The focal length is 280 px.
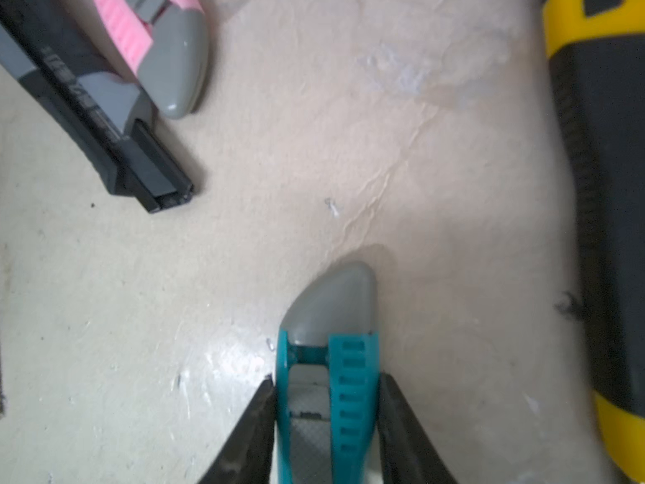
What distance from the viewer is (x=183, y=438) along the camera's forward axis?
0.383 feet

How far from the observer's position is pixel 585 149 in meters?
0.072

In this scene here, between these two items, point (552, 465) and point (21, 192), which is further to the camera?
point (21, 192)

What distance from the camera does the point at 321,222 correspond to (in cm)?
10.0

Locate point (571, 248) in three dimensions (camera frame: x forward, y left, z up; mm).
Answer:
(83, -75, -2)

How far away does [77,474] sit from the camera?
0.427 feet

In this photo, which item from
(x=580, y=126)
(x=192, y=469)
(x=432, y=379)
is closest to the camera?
(x=580, y=126)

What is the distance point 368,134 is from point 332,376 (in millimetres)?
73

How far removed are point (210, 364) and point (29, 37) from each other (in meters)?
0.138

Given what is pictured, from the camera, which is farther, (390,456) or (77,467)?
(77,467)

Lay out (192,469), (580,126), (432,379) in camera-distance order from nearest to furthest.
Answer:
(580,126), (432,379), (192,469)

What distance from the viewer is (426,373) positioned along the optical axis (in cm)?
9.4

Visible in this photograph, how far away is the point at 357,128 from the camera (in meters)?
0.096

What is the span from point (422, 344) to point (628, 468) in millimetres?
57

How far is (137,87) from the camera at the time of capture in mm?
102

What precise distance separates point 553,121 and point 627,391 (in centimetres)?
7.1

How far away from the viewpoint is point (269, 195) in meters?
0.104

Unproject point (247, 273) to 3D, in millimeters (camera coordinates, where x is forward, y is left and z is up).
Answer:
(107, 28, -11)

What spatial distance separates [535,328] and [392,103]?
80mm

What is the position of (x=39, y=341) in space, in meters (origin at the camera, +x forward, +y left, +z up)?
(0.133, 0.131, -0.043)

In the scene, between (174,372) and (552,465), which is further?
(174,372)

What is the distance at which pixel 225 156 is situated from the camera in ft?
0.353

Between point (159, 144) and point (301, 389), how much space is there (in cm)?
9.5
